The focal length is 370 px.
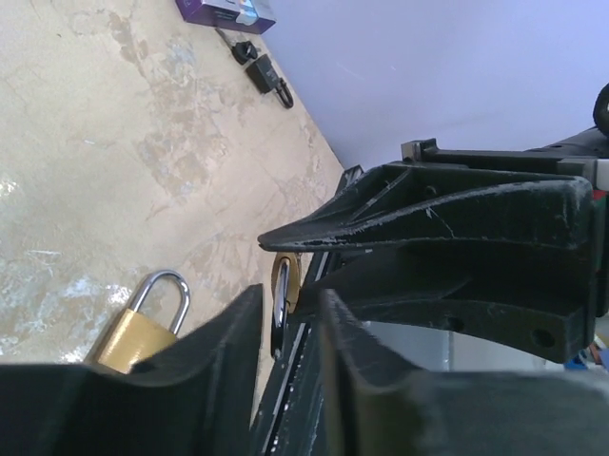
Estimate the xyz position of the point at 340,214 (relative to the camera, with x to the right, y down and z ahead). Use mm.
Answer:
(14, -8, 177)

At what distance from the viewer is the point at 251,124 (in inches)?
22.32

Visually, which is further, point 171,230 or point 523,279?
point 171,230

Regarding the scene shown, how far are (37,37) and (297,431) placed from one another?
0.507 m

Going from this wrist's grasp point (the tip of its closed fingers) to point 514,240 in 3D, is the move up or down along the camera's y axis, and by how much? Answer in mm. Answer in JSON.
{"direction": "up", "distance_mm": 21}

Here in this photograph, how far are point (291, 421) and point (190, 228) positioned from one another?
0.271m

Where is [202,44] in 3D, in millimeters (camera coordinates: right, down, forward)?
(-153, -265, 521)

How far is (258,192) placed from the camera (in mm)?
537

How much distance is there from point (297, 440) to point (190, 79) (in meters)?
0.484

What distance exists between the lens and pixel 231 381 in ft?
0.277

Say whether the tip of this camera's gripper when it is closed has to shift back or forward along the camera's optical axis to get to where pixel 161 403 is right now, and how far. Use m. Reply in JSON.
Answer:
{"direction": "back", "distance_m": 0.102}

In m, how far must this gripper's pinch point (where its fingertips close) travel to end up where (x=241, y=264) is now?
0.333

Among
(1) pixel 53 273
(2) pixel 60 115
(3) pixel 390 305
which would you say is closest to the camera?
(3) pixel 390 305

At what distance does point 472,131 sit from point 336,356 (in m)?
0.754

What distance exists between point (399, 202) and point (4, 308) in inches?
11.23

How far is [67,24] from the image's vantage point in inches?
14.22

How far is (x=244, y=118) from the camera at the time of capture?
555 millimetres

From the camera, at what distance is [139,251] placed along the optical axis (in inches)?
14.21

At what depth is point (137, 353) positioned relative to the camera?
315mm

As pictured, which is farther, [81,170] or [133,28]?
[133,28]

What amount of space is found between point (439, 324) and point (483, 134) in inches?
26.63

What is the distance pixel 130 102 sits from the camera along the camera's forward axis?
0.398 metres

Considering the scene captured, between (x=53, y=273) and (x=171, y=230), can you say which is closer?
(x=53, y=273)

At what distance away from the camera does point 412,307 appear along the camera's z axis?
0.158 metres

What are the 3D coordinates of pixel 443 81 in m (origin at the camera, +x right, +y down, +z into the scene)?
(0.246, -0.277, 0.681)

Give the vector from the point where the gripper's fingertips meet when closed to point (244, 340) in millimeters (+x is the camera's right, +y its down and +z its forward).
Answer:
(-10, 5, -50)

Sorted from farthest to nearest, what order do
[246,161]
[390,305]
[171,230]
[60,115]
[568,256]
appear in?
[246,161] → [171,230] → [60,115] → [390,305] → [568,256]
